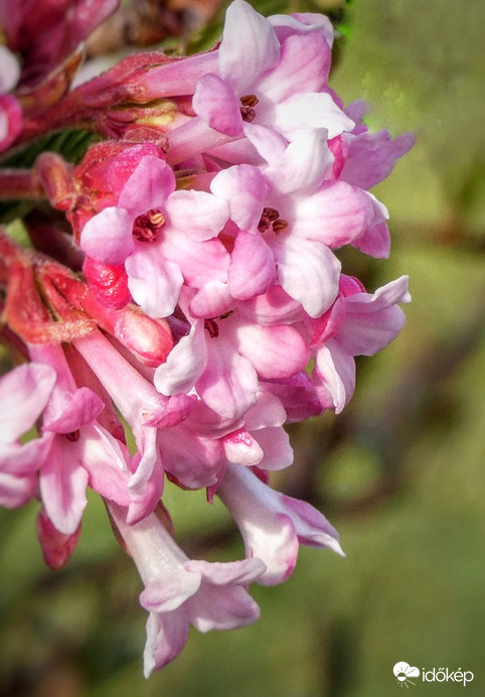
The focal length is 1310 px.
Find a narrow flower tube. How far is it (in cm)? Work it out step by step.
Pixel: (184, 587)
Endpoints: (108, 509), (234, 628)
Apparent size = √((234 - 108)² + (628 - 509)²) = 173 px
True size ≈ 1.4 cm
Depth = focal length · true size / apparent size = 1310 · 1.4 / 173 = 10.6 cm
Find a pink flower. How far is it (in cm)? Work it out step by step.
Pixel: (136, 416)
Endpoints: (100, 333), (154, 507)
Apparent size = √((154 - 100)² + (507 - 333)²) = 182 px
True size ≈ 1.3 cm
Depth = focal length · true size / apparent size = 1310 · 1.3 / 182 = 9.4 cm
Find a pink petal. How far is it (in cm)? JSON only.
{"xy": [336, 214], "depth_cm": 9.3}
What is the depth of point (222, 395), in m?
0.092
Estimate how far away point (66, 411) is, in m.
0.091
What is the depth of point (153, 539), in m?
0.104
